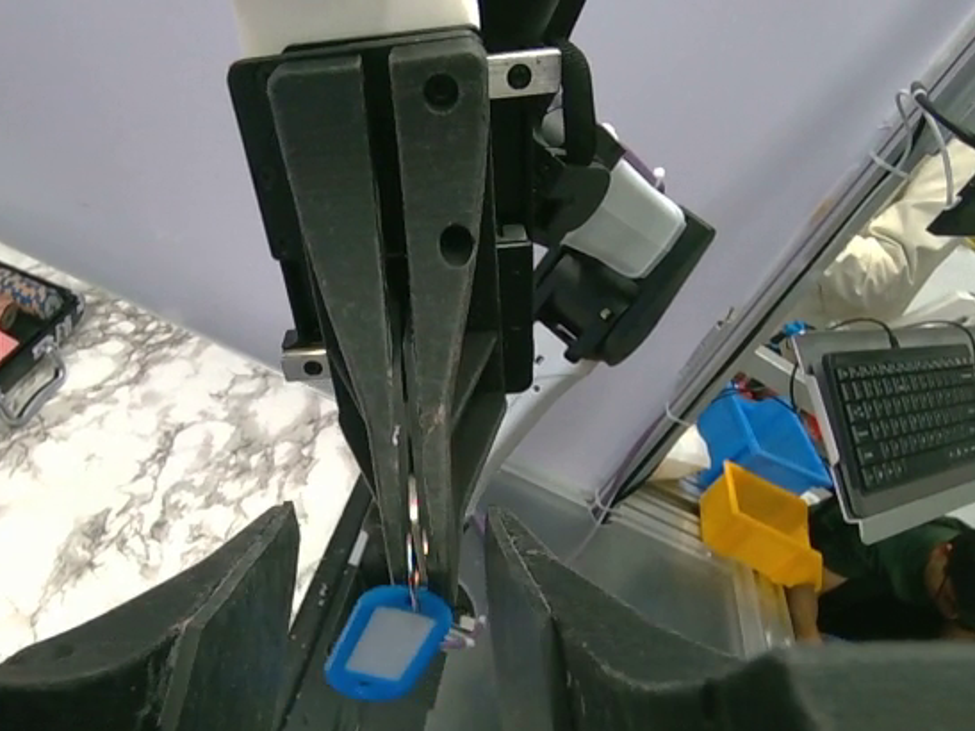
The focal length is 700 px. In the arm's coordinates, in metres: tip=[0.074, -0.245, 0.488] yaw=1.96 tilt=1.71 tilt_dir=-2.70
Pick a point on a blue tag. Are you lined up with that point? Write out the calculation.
Blue tag: pixel (385, 649)
Spot straight below the gripper: (380, 542)
Offset right in the picture ≈ 0.010 m
Offset up in the picture ≈ -0.012 m
Picture right, in the arm's axes = (cos(yaw), sin(yaw)) = (cos(1.96), sin(1.96)) = (-0.379, 0.925)
Picture up, in the arm's axes = (-sin(yaw), cos(yaw)) = (-0.925, -0.379)
Move = offset right * picture right + offset up * picture up = 0.010 * (-0.379, 0.925) + (-0.012) * (-0.925, -0.379) = (0.007, 0.014) m
Goal = tip + move = (0.074, -0.245) + (0.007, 0.014) = (0.081, -0.231) m
Distance to move = sqrt(0.007^2 + 0.014^2) = 0.016 m
Lined up (within 0.02 m)? 0.016 < 0.02, so yes
